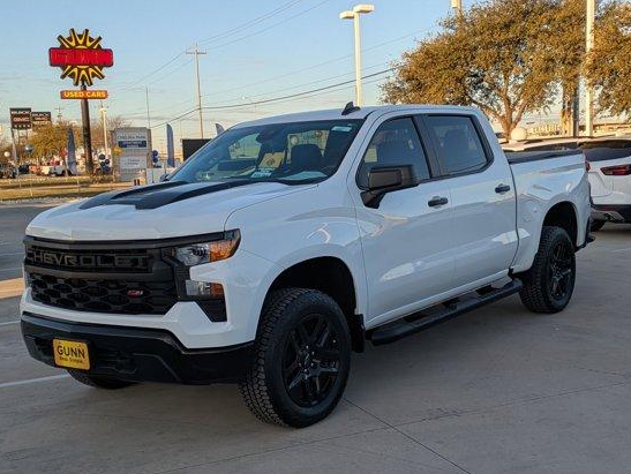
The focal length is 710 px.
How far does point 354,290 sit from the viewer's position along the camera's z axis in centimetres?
461

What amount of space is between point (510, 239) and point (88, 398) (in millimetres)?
3701

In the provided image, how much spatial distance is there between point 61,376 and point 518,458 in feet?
12.0

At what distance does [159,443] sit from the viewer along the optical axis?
4281mm

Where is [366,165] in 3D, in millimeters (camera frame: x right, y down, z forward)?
(349, -491, 4910)

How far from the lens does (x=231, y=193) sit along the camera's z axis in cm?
432

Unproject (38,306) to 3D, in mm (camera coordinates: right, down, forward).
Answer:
(-1726, 431, 4425)

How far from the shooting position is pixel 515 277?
680 cm

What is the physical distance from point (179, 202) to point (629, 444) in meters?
2.89

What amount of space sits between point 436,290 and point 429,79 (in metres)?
25.6

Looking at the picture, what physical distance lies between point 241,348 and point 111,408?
5.16ft

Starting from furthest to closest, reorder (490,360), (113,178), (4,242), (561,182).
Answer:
1. (113,178)
2. (4,242)
3. (561,182)
4. (490,360)

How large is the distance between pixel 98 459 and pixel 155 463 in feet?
1.17

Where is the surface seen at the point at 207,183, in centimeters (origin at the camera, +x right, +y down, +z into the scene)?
(-74, -36, 490)

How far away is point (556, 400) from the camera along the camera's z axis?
15.4 feet

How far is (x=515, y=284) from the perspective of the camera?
21.0 ft

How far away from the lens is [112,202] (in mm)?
4482

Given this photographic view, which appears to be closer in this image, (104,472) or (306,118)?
(104,472)

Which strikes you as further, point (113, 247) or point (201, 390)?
point (201, 390)

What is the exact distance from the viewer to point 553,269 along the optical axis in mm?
6964

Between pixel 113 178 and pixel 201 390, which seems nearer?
pixel 201 390

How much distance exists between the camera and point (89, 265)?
13.4 feet

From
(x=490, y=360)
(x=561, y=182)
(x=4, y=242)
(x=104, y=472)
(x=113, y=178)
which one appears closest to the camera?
(x=104, y=472)
